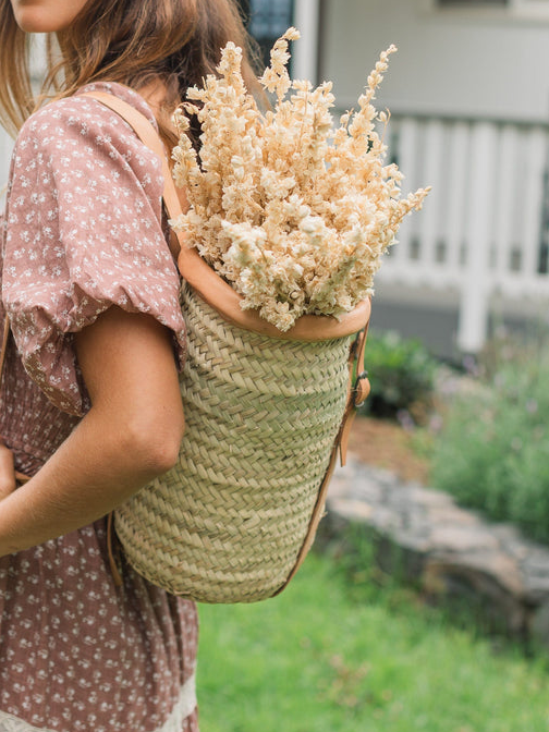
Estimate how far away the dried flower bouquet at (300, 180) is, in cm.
134.4
